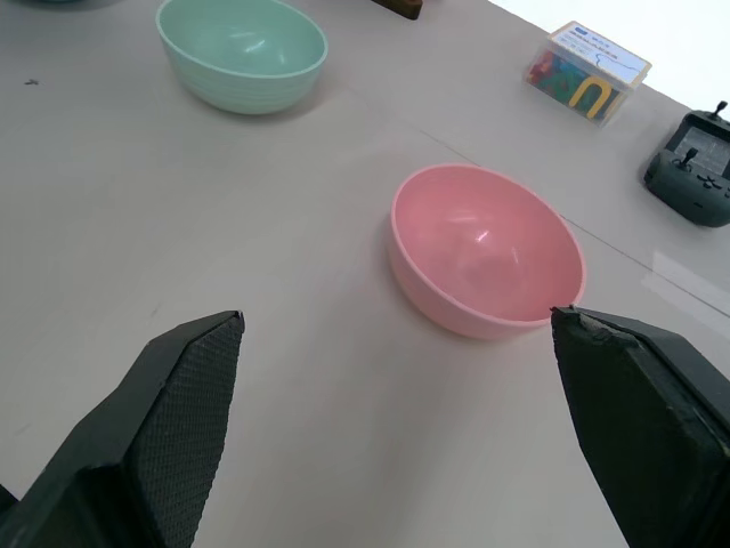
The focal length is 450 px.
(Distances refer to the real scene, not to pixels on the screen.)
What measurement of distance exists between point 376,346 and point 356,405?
0.133 ft

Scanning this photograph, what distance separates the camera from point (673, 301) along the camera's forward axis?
379 mm

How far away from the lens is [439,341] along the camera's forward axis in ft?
0.956

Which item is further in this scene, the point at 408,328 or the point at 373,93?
the point at 373,93

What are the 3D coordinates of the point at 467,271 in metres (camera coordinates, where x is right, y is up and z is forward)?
(0.078, 0.002, 0.324)

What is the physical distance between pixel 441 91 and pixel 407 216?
0.763 ft

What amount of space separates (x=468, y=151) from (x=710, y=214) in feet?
0.844

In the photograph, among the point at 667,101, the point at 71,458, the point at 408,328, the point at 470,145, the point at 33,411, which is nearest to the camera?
the point at 71,458

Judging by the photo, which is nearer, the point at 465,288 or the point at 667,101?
the point at 465,288

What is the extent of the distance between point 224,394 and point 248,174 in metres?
0.273

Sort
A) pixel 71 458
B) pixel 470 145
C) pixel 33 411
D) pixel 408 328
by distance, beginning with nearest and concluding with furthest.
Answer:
pixel 71 458 < pixel 33 411 < pixel 408 328 < pixel 470 145

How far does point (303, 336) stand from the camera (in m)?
0.271

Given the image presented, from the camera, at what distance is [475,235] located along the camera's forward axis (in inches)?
13.52

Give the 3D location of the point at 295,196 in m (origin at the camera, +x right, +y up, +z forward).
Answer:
(-0.047, 0.057, 0.335)

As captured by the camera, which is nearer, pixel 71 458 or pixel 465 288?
pixel 71 458

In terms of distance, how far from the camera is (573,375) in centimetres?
8.9

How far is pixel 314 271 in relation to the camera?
301 millimetres

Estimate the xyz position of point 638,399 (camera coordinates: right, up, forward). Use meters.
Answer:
(0.043, -0.019, 0.069)

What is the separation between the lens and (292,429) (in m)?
0.238

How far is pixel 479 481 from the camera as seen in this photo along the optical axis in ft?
0.803

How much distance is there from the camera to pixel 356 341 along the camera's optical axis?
0.911 feet

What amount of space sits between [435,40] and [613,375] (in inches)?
22.25

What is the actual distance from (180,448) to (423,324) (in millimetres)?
238
